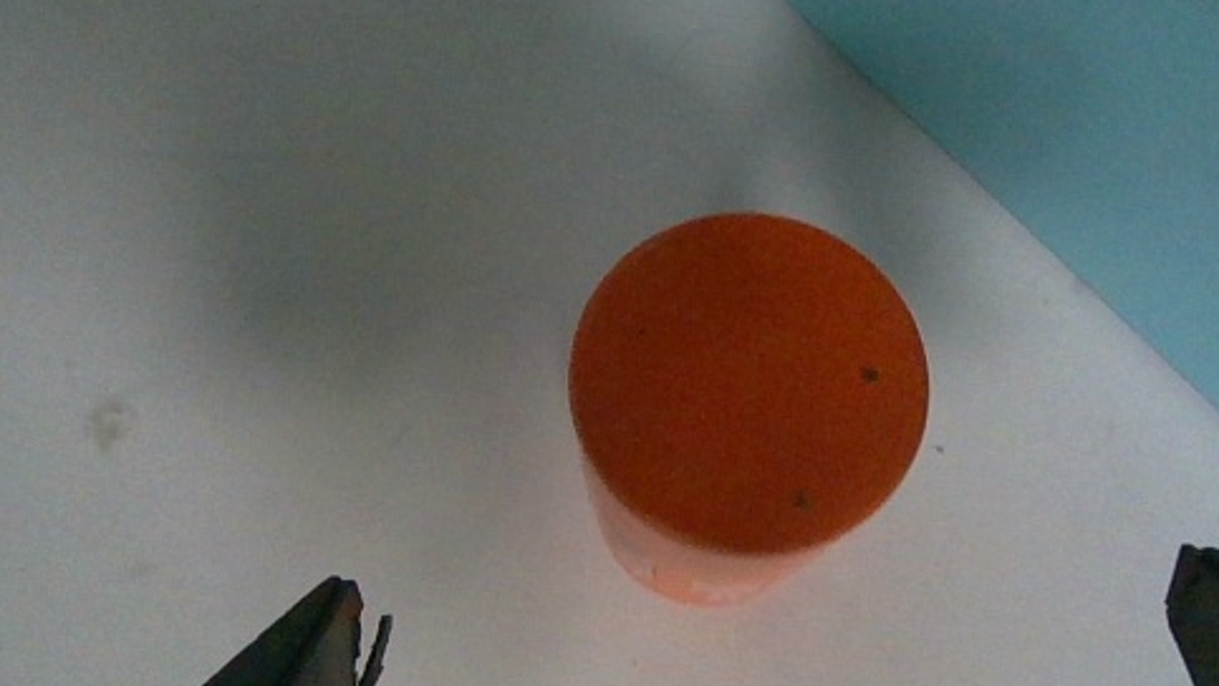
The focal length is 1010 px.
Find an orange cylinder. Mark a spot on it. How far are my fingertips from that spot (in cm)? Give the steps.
Where the fingertips would meet: at (724, 588), depth ≈ 10.0 cm
Orange cylinder: at (748, 387), depth ≈ 12.6 cm
Ahead = object depth - fingertip depth = 12.6 - 10.0 = 2.6 cm
Right of the fingertips ≈ 0.5 cm
Down from the fingertips ≈ -1.9 cm
Distance = sqrt(ahead^2 + right^2 + down^2) = sqrt(2.6^2 + 0.5^2 + (-1.9)^2) = 3.3 cm
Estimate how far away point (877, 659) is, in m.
0.196
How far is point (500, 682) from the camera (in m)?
0.193
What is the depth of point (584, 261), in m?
0.220
